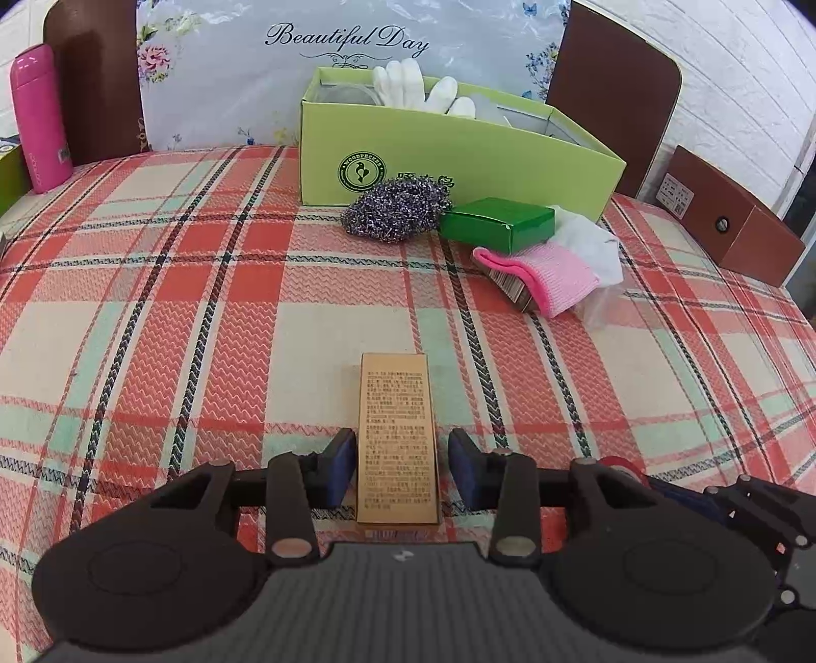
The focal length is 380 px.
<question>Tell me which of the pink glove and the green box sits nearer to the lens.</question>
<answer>the pink glove</answer>
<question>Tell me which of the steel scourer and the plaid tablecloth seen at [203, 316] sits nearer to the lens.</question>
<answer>the plaid tablecloth</answer>
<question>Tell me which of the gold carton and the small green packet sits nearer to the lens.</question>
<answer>the gold carton</answer>
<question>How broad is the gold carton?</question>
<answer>2.9 cm</answer>
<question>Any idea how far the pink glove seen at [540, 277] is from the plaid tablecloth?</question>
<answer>20.1 cm</answer>
